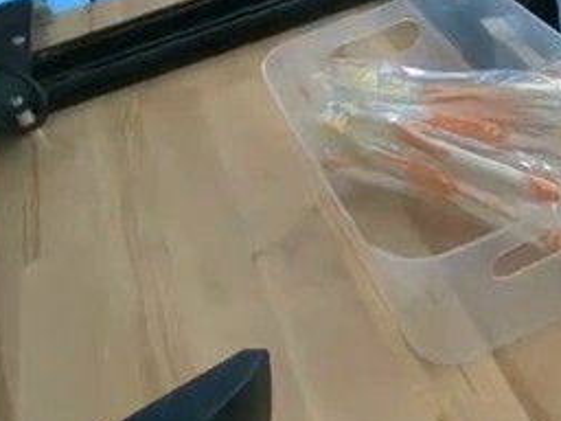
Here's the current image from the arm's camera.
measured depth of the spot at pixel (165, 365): 14.4 inches
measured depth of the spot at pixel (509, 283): 11.1 inches
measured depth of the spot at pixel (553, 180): 10.2 inches
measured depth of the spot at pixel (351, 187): 16.3 inches
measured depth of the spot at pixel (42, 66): 24.2 inches
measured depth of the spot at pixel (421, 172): 13.8 inches
